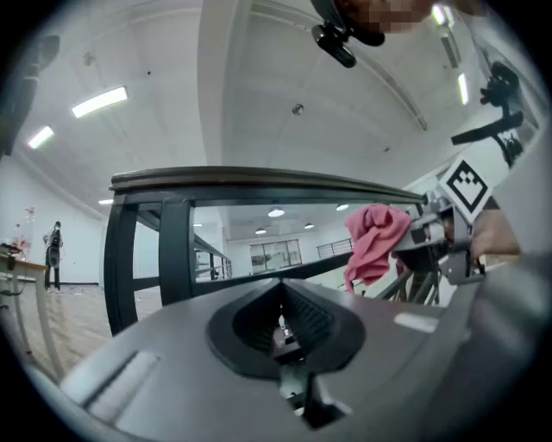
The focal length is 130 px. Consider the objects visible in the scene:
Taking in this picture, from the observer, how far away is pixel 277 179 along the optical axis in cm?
30.5

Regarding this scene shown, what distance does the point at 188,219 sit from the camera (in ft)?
0.735

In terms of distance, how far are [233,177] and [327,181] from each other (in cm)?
26.2

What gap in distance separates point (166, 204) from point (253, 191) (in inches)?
7.25

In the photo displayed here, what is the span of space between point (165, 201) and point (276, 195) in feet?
0.797

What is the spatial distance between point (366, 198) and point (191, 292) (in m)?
0.584

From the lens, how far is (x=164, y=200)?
0.216 meters

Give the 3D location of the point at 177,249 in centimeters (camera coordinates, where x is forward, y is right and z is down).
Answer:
(19.8, -17.8, 6.3)

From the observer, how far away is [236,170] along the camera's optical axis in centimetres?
27.9

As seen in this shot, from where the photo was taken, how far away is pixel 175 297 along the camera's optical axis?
169 mm

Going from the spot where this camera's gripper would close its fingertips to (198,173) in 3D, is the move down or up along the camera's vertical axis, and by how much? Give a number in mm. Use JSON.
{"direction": "up", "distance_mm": 140}

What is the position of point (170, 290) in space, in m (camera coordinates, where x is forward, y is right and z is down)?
(0.170, -0.183, 0.133)

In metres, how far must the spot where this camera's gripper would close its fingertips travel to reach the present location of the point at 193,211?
0.240

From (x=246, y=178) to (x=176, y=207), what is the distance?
159 mm

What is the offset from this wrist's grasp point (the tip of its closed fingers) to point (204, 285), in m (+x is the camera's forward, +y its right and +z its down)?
(0.101, -0.142, 0.082)

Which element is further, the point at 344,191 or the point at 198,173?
the point at 344,191

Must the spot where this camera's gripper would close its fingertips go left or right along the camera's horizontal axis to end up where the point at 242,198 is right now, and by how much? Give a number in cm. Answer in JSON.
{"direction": "left", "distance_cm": 8.0}

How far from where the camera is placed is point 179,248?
0.657 ft

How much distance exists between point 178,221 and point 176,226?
11mm

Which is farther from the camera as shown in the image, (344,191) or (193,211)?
(344,191)

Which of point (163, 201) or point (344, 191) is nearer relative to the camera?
point (163, 201)

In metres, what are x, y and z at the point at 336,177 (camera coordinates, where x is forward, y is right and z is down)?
(0.389, 0.197, -0.119)

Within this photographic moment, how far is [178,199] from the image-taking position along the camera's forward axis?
0.227m

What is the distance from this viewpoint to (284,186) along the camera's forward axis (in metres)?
0.311

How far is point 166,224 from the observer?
20.3 centimetres
